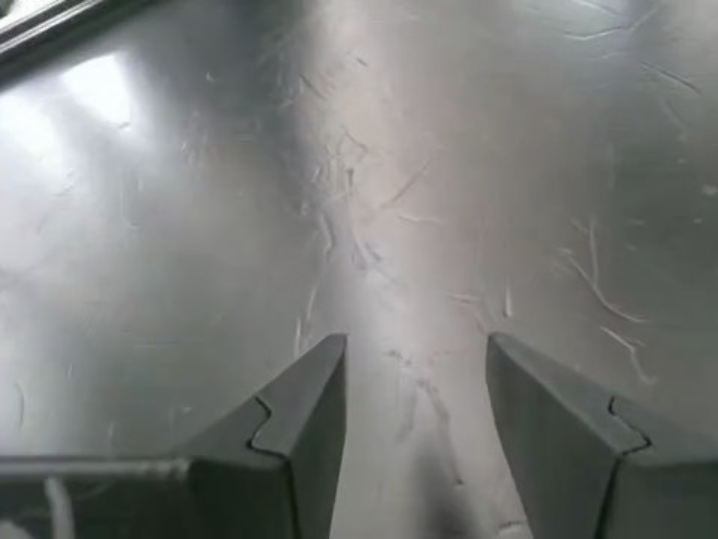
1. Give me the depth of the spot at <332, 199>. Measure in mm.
It's roughly 210 mm from the lens.
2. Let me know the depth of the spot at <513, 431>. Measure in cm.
Somewhere near 8.8 cm.
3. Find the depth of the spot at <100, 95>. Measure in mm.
353 mm, roughly.
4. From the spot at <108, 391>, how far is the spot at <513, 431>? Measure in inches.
Roughly 6.6 in.
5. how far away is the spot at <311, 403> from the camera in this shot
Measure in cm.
The spot at <311, 403> sits about 7.2 cm away.
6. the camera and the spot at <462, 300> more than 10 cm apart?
Yes.
